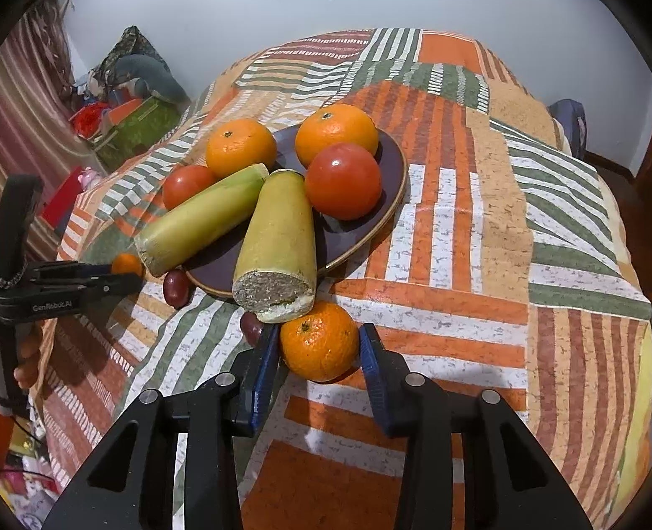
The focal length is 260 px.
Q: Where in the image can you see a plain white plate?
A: No plain white plate visible.
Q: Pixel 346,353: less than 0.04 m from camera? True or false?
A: False.
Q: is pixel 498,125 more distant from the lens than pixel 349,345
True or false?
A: True.
